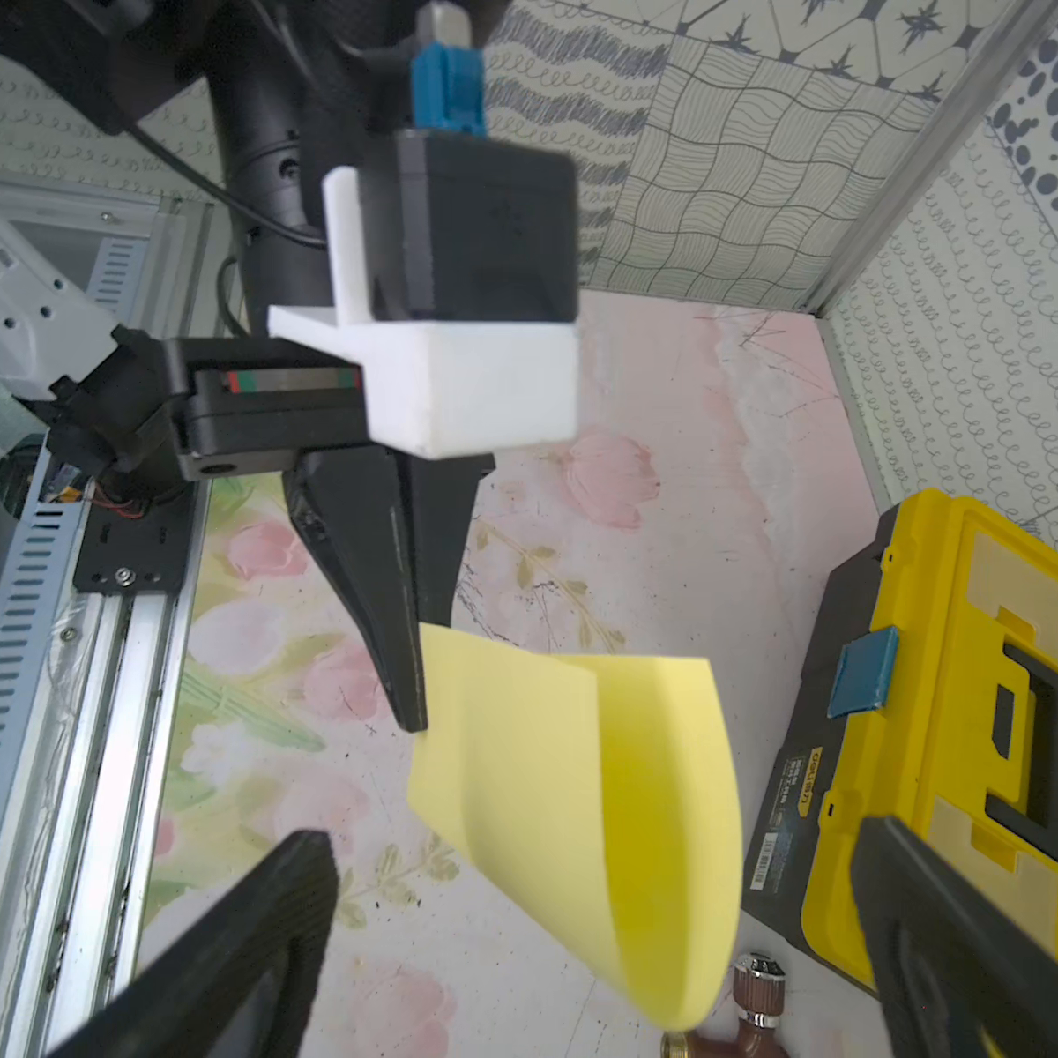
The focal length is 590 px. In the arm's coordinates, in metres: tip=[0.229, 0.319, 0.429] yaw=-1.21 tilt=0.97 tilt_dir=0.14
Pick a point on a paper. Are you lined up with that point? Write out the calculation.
Paper: pixel (570, 777)
Going straight down, the gripper lands at: (592, 854)
Offset right in the image ≈ -0.006 m
Offset up in the image ≈ 0.010 m
Image right, in the arm's axes = (cos(yaw), sin(yaw)) = (cos(-1.21), sin(-1.21)) = (0.353, -0.936)
Image up, in the arm's axes = (-sin(yaw), cos(yaw)) = (0.936, 0.353)
Move = offset right · image right + offset up · image up = -0.006 · (0.353, -0.936) + 0.010 · (0.936, 0.353) = (0.007, 0.009) m
Goal = tip + move = (0.229, 0.319) + (0.007, 0.009) = (0.236, 0.328) m
Distance to move = √(0.007² + 0.009²) = 0.011 m
Lined up (within 0.02 m)? 0.011 < 0.02, so yes
